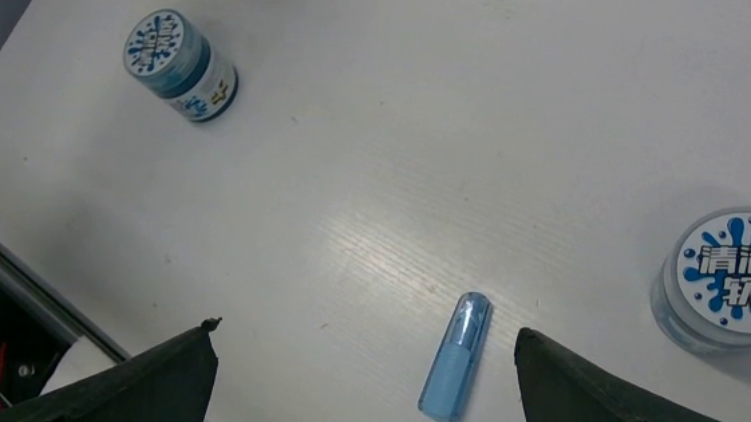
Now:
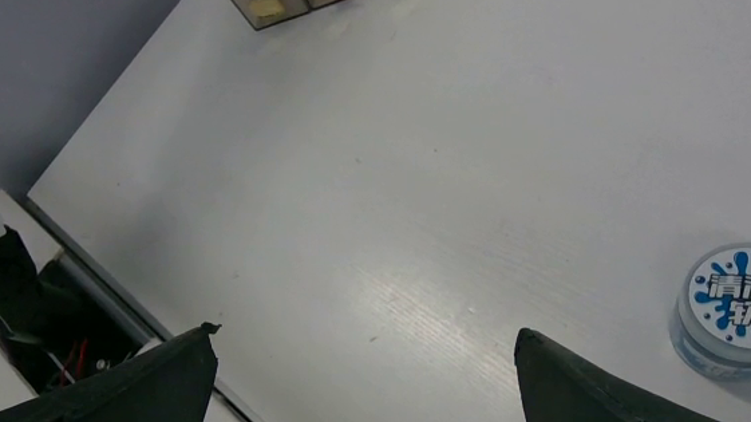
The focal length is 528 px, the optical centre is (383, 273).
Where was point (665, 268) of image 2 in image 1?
[645, 230]
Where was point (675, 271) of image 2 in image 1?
[658, 236]
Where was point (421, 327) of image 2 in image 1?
[376, 310]
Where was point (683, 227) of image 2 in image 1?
[663, 181]
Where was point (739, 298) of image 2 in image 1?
[734, 273]
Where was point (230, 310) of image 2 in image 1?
[165, 298]
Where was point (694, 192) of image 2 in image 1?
[674, 140]
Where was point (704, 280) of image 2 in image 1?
[694, 254]
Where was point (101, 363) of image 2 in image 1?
[23, 369]
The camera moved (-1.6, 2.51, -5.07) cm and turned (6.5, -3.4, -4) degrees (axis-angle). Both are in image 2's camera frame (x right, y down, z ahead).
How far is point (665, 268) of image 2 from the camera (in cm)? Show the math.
Match in image 1: (645, 230)
Lens distortion: small
Without the rotation = (645, 230) rotated by (-6.5, 3.4, 4) degrees = (685, 310)
Shift in y = 310 - 268 = 42 px
Pixels from centre = 310 - 273 = 37 px
Depth = (focal length × move down - pixels from centre × move ahead) / shift = (528 × 2.51 - 37 × (-5.07)) / 42 = (1325.28 - (-187.59)) / 42 = 1512.87 / 42 = 36.0 cm
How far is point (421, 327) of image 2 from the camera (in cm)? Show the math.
Match in image 1: (376, 310)
Lens distortion: small
Without the rotation = (376, 310) rotated by (-6.5, 3.4, 4) degrees = (403, 371)
Shift in y = 371 - 327 = 44 px
Pixels from centre = 371 - 273 = 98 px
Depth = (focal length × move down - pixels from centre × move ahead) / shift = (528 × 2.51 - 98 × (-5.07)) / 44 = (1325.28 - (-496.86)) / 44 = 1822.14 / 44 = 41.4 cm
